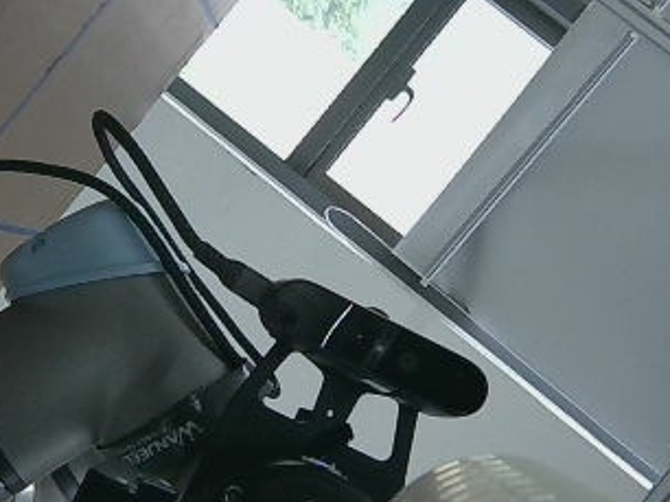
If you measured from the camera, would the point at <145, 395> or the point at <20, 64> be closer? Tell me briefly.
Closer: the point at <145, 395>
What is the depth value of the point at <474, 172>? Tell me briefly.
Close to 276.0 cm.
which is nearer, the point at <460, 404> or the point at <145, 283>
Answer in a sentence.
That's the point at <460, 404>.
Estimate the distance that separates the point at <20, 64> and the point at <145, 395>. Tell me briefly.
roughly 64.2 cm
Checking: how far is the point at <25, 463> from my camera right now? Answer in a sentence.
That's 44.3 cm.
Depth to the point at <117, 345>, please. Tell me briefly.
Somewhere near 45.7 cm.
